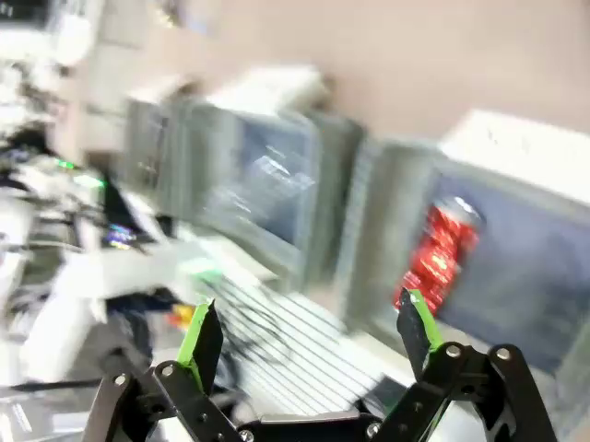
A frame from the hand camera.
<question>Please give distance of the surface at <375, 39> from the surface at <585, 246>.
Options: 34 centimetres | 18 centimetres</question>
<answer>34 centimetres</answer>
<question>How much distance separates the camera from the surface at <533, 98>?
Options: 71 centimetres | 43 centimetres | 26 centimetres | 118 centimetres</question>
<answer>26 centimetres</answer>
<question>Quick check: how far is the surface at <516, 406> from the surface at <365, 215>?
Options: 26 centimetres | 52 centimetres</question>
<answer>26 centimetres</answer>
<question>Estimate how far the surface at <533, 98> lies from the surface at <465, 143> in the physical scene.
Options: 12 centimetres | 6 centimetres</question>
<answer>12 centimetres</answer>
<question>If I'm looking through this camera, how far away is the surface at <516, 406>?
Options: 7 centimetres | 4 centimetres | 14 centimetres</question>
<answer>7 centimetres</answer>
